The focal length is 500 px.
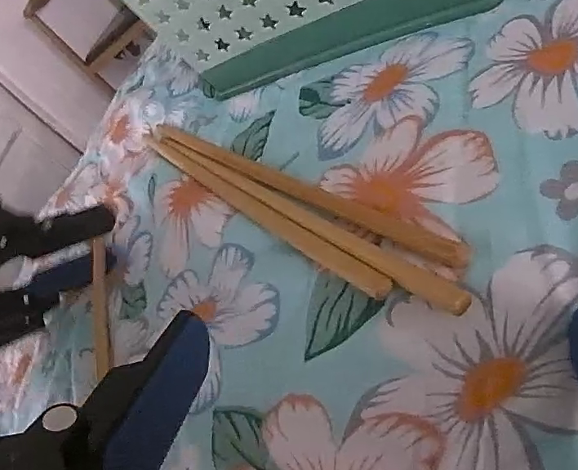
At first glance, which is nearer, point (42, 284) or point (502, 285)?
point (502, 285)

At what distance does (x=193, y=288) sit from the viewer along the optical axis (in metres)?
0.202

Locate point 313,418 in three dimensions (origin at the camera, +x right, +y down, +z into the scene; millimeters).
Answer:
(5, 51, 134)

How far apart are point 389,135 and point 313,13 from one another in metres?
0.089

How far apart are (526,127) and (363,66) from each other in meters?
0.093

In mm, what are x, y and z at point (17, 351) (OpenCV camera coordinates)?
(-193, 84, 310)

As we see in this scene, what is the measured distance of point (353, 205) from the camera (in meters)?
0.166

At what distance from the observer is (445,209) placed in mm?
142

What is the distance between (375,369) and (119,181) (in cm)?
24.0

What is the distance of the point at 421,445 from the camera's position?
0.110 meters

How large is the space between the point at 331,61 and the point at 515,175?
0.125 metres

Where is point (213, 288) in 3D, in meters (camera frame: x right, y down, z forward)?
(-0.030, 0.021, 0.194)

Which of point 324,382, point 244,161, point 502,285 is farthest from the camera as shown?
point 244,161

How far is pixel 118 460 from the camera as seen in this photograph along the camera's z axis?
3.02 inches

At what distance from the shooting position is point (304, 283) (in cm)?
16.5

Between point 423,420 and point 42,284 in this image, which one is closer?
point 423,420

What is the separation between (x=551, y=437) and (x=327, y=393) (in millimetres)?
63

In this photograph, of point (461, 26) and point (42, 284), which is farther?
point (42, 284)

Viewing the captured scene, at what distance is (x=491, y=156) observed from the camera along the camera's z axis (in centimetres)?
14.0

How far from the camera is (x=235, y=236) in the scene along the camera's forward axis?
7.86 inches

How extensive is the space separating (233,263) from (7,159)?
1.875m

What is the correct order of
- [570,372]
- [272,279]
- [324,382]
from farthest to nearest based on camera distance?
[272,279] → [324,382] → [570,372]

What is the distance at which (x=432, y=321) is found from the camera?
126mm
